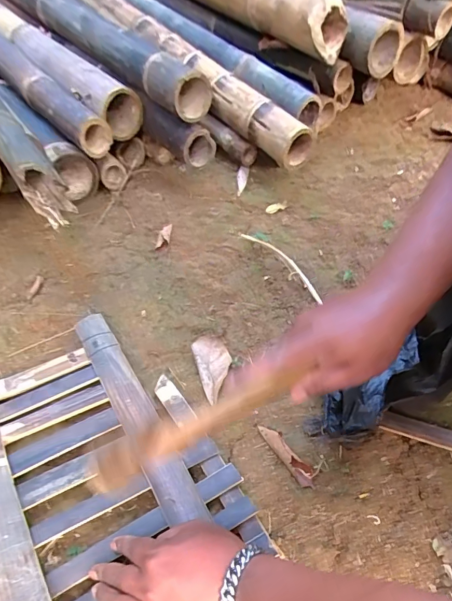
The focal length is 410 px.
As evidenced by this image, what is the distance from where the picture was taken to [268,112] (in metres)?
0.88

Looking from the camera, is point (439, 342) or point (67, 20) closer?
point (439, 342)

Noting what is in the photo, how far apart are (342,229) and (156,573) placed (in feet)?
2.25

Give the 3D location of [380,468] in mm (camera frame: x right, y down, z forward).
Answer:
(177, 193, 424)

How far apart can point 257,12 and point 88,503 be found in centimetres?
103.4

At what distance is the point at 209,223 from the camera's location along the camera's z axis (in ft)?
2.64

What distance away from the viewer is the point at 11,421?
46.9 cm

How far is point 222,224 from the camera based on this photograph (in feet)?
2.66

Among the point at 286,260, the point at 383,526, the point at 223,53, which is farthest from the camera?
the point at 223,53

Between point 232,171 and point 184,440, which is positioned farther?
point 232,171

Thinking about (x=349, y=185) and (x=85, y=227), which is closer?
(x=85, y=227)

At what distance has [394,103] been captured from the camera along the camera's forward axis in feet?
3.83

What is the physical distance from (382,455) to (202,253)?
1.462 feet

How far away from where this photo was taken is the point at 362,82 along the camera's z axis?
43.93 inches

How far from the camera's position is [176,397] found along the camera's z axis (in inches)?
19.22

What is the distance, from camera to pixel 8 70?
99.1cm

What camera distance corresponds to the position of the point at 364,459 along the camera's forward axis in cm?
43.5

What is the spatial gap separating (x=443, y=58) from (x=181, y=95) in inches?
29.03

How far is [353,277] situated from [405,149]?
487mm

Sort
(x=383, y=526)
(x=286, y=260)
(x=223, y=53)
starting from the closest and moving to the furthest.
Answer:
(x=383, y=526) < (x=286, y=260) < (x=223, y=53)

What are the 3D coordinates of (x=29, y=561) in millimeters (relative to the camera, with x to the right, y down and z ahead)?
(-185, 245, 345)

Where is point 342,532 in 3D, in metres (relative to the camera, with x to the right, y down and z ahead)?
(0.123, 0.244, 0.374)

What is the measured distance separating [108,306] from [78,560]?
359 millimetres
